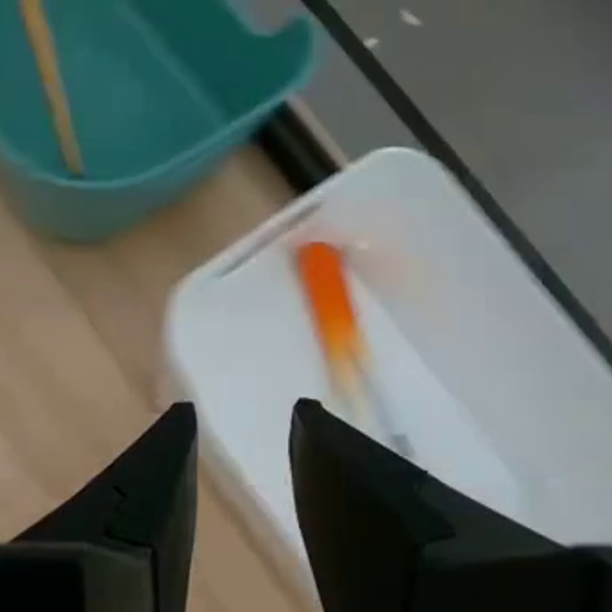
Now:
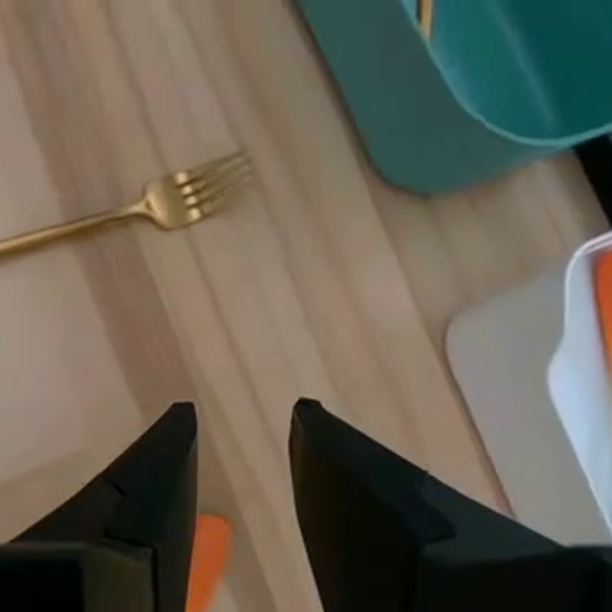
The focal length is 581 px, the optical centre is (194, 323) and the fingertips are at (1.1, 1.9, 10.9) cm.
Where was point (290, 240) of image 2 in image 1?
out of view
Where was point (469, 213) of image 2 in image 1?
[154, 243]
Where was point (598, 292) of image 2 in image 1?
[308, 288]
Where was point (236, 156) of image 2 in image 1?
out of view
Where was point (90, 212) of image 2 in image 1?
out of view
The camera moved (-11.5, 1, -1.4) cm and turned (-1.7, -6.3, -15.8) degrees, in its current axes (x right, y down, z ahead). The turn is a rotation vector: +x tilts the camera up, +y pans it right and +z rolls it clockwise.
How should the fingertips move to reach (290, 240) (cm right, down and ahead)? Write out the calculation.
Match in image 1: out of view, so can't triangulate
Estimated depth ~ 27.1 cm
Right of the camera = (x - centre x) * depth / focal length = (290 - 194) * 27.1 / 581 = 4.5 cm
Down from the camera = (y - centre y) * depth / focal length = (240 - 323) * 27.1 / 581 = -3.9 cm
Offset = (right, down, depth) - fingertips = (4.5, -3.9, 27.1) - (1.1, 1.9, 10.9) = (3.4, -5.8, 16.2) cm
Between the fingers? no
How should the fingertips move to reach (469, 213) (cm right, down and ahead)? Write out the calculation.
Match in image 1: (154, 243)
Lens distortion: small
Without the rotation = (154, 243) rotated by (1.7, 6.3, 15.8) degrees = (243, 226)
Disparity in x = 243 - 469 = -226 px
Pixels from centre = 243 - 194 = 49 px
Depth = (focal length * move right - pixels from centre * move ahead) / disparity = (581 * (-11.5) - 49 * (-1.4)) / (-226) = (-6681.5 - (-68.6)) / (-226) = -6612.9 / (-226) = 29.3 cm
Right of the camera ~ 14.0 cm
Down from the camera ~ -5.6 cm
Offset = (right, down, depth) - fingertips = (14.0, -5.6, 29.3) - (1.1, 1.9, 10.9) = (12.9, -7.5, 18.4) cm
Between the fingers? no
